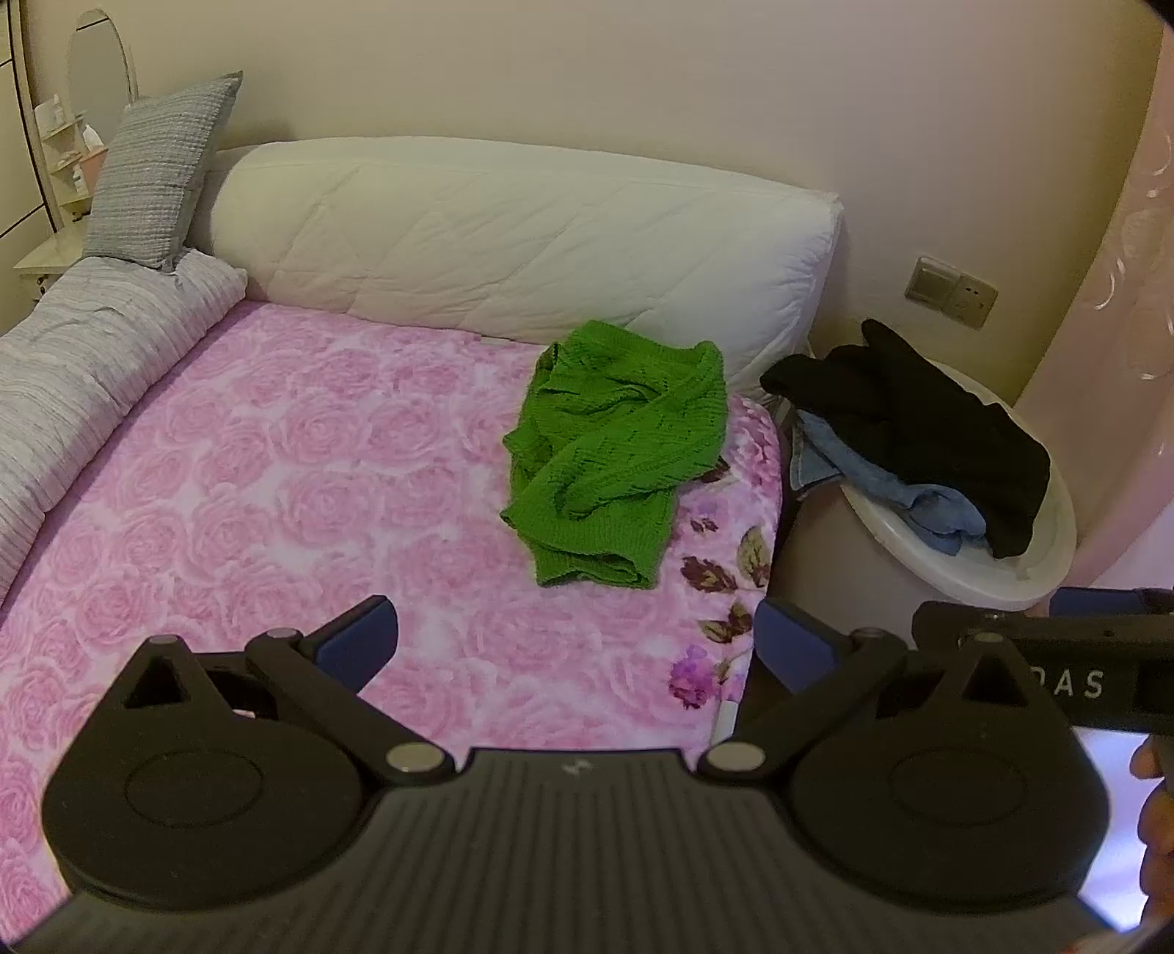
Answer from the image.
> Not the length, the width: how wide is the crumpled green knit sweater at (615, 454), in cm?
23.0
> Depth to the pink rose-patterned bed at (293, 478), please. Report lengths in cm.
62.5
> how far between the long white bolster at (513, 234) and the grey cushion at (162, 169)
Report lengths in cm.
70.4
